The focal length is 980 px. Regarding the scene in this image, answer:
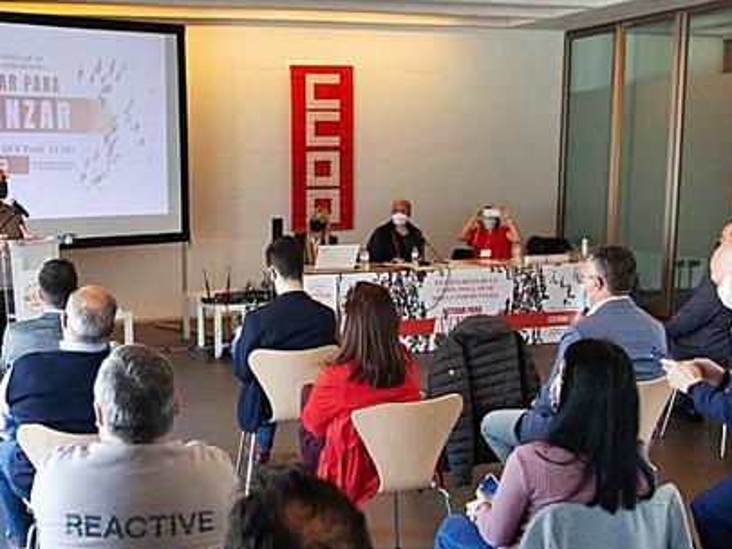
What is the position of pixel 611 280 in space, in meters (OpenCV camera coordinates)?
(0.99, 0.04, 4.41)

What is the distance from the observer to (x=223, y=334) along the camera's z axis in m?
8.40

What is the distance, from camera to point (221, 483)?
7.39 ft

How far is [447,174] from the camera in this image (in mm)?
11493

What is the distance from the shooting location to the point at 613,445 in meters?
2.40

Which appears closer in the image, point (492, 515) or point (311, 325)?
point (492, 515)

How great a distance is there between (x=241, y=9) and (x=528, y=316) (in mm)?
4219

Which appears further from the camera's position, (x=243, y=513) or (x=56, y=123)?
(x=56, y=123)

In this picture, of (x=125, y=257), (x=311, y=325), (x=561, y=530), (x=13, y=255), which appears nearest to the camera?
(x=561, y=530)

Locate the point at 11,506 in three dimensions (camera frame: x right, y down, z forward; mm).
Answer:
(-1335, 874, 3477)

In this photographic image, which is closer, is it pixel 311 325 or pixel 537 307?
pixel 311 325

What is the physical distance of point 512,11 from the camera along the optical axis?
1052 cm

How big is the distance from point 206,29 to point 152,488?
8575 mm

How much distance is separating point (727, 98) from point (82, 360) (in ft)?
27.3

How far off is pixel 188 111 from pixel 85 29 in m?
1.99

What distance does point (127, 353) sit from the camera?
2366mm

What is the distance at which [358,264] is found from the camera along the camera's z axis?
784 cm

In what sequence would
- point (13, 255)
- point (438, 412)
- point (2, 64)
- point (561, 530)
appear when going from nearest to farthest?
point (561, 530) < point (438, 412) < point (13, 255) < point (2, 64)

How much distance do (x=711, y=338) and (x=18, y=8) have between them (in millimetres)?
6886

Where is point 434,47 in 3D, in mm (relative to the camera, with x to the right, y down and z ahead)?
(657, -2460, 11319)

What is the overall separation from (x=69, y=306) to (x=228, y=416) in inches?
107

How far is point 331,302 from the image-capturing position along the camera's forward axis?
7278 mm

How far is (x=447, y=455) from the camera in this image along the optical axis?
4687mm
